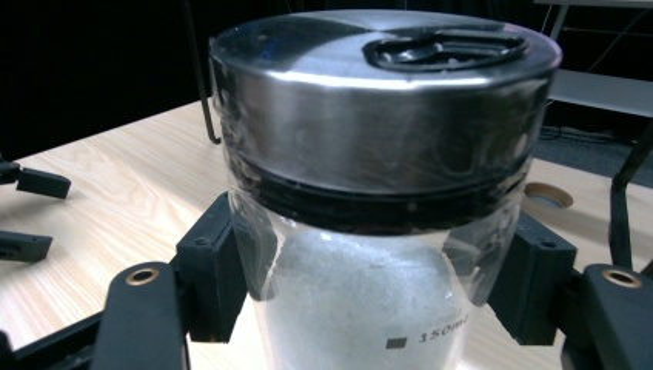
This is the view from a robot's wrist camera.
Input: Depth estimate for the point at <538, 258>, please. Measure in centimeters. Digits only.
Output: 6.8
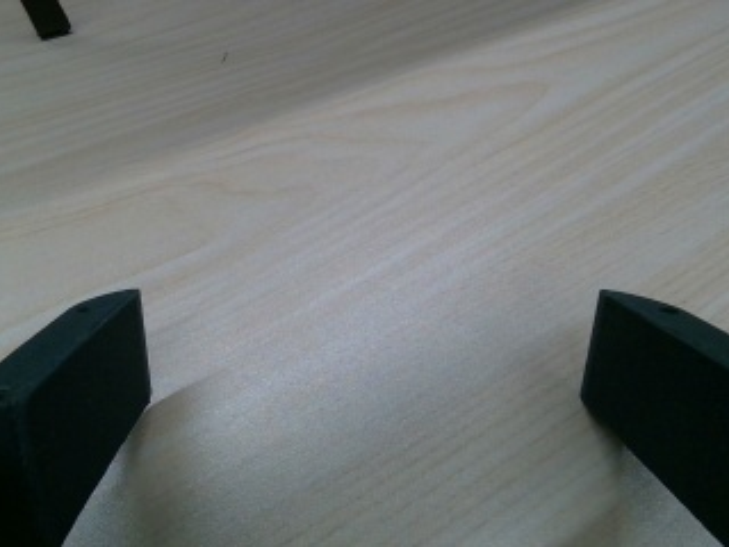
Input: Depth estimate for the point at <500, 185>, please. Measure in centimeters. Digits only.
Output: 20.9
